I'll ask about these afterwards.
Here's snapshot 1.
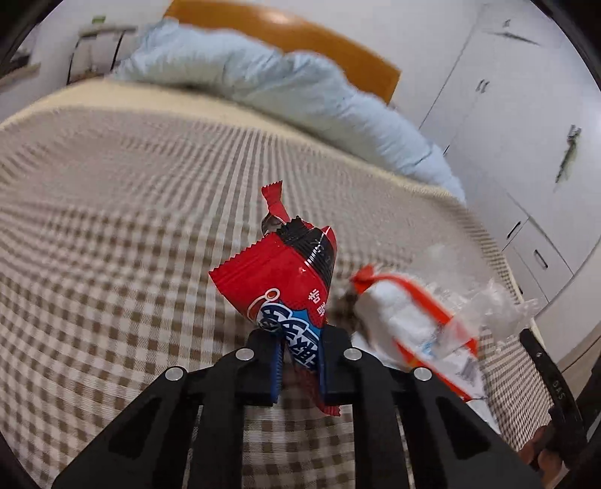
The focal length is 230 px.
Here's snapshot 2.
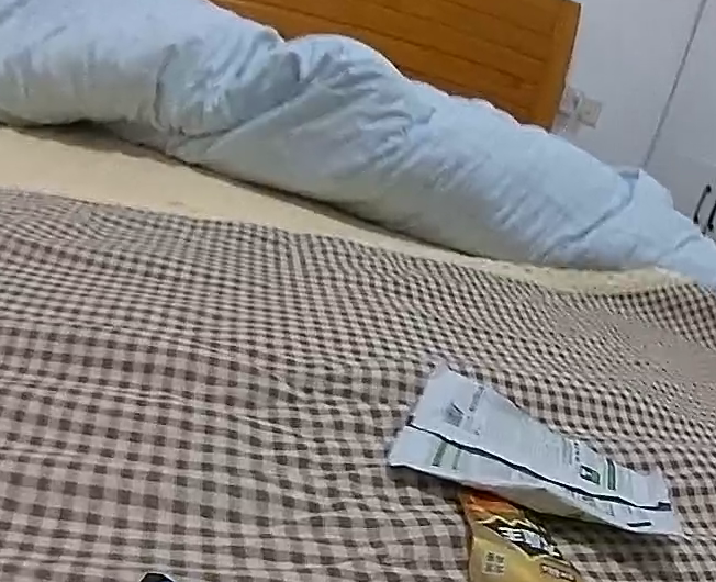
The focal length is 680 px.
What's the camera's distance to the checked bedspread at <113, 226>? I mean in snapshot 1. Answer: Its depth is about 13.9 centimeters.
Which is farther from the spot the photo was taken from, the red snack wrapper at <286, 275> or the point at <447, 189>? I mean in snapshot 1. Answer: My answer is the point at <447, 189>.
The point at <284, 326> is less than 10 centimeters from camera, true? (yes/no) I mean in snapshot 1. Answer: yes
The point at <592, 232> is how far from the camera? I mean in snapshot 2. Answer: 89.4 centimeters, roughly.
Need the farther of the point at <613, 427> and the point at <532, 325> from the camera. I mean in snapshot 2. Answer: The point at <532, 325> lies farther out.
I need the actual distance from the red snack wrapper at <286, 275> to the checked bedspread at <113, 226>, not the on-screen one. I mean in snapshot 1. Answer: Close to 15.2 centimeters.
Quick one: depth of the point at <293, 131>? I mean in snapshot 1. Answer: 54.4 centimeters.
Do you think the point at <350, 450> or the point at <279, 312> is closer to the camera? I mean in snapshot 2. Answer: The point at <350, 450> is closer to the camera.
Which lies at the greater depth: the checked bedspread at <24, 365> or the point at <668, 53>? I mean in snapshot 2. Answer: The point at <668, 53> is farther.
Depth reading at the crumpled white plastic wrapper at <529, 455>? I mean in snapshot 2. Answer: Depth: 38.9 centimeters.
